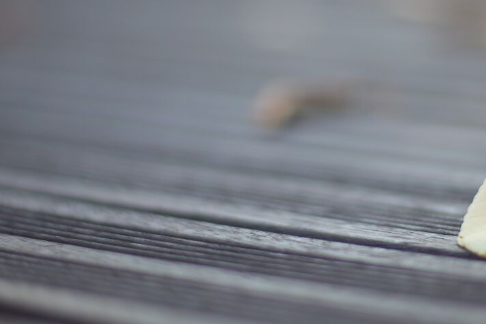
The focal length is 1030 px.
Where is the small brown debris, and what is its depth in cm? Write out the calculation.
Pixel: (296, 102)
Opposite edges: (252, 109), (349, 91)
Span in the image = √((349 − 252)² + (109 − 91)²) = 99 px
True span ≈ 4.0 cm
Distance = focal length × true span ÷ span in the image = 1030 × 4.0 ÷ 99 = 41.6 cm
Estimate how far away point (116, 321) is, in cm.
24.1
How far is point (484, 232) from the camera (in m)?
0.259
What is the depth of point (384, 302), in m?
0.246
